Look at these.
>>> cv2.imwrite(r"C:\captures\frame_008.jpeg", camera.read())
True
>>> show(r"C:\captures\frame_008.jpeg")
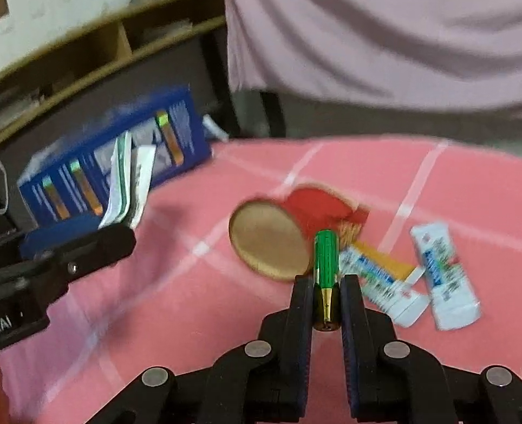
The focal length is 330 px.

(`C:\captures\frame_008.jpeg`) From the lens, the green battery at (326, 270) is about twelve centimetres away.
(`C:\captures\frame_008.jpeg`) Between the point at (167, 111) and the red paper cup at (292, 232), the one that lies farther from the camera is the point at (167, 111).
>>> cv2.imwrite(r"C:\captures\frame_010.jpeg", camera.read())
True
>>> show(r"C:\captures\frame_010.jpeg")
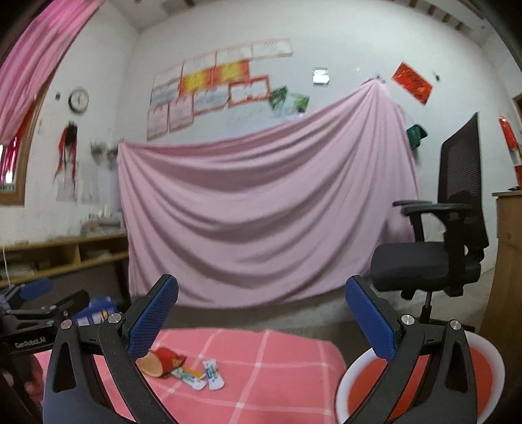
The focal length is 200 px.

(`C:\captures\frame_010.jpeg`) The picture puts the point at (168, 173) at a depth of one hundred twelve centimetres.
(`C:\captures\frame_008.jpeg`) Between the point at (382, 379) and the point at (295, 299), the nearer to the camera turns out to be the point at (382, 379).
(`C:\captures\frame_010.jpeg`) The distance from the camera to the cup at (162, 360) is twenty-two centimetres.
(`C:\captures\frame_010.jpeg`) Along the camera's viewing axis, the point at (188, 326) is one hundred twenty centimetres out.
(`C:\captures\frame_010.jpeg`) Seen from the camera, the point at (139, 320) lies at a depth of seven centimetres.
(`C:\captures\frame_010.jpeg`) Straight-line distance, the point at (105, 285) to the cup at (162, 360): one hundred thirty-four centimetres.
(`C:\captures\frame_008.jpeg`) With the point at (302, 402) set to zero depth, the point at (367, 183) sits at eighteen centimetres.
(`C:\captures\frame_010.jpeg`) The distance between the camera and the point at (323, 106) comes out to one hundred four centimetres.
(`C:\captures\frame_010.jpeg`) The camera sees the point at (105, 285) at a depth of one hundred nine centimetres.
